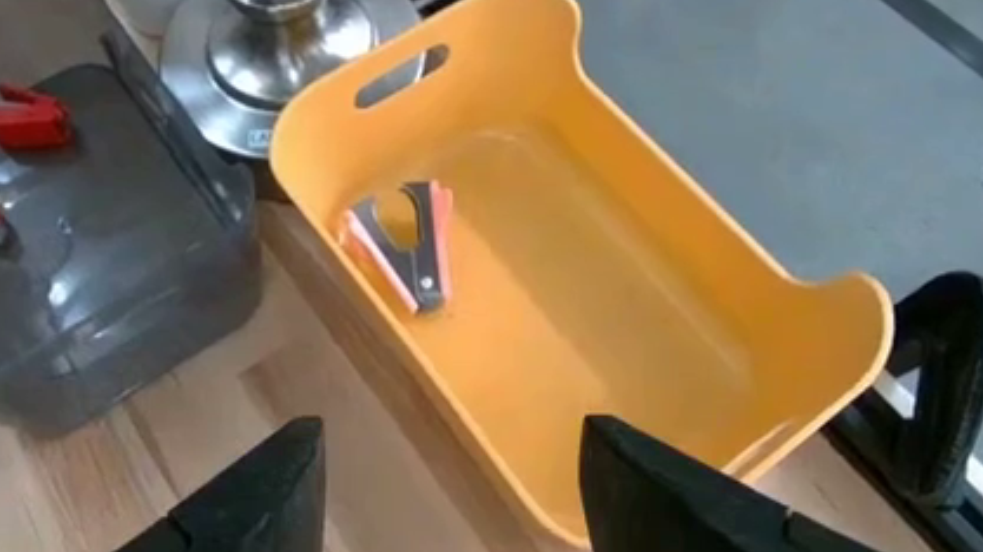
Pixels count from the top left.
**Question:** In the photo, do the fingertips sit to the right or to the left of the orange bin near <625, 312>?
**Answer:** left

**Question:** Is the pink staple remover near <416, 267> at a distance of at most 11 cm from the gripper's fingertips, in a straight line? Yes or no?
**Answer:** No.

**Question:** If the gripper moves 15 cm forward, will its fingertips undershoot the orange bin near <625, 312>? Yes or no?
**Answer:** Yes.

